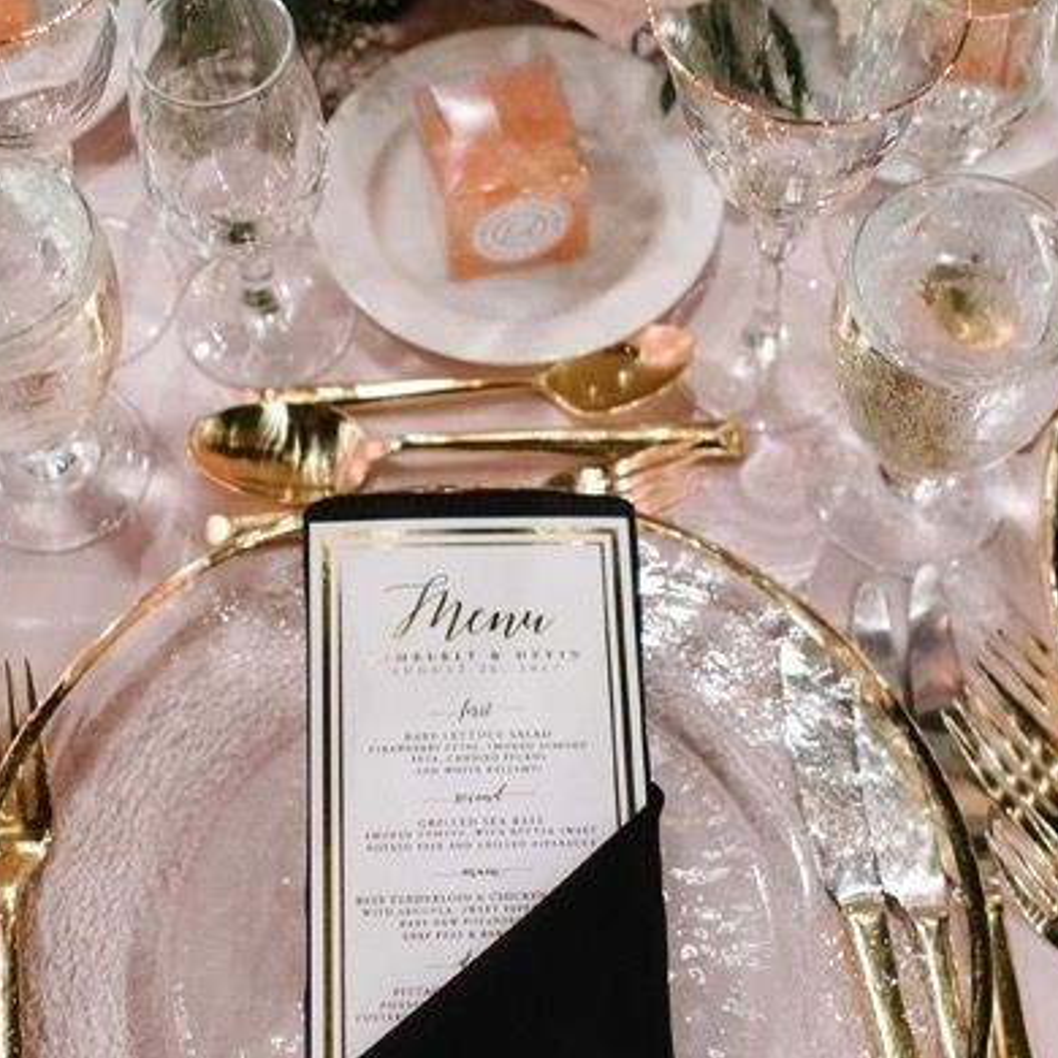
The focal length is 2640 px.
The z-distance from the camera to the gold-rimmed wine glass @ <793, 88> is ninety-three centimetres.
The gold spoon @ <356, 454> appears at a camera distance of ninety-two centimetres.
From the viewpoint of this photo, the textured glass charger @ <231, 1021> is eighty centimetres away.
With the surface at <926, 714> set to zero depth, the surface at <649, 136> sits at fifteen centimetres.
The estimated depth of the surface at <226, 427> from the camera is ninety-three centimetres.
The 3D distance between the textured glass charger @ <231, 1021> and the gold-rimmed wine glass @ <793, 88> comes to thirty-seven centimetres.
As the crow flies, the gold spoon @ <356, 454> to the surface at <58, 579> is eleven centimetres.
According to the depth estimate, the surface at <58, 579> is ninety centimetres from the camera.
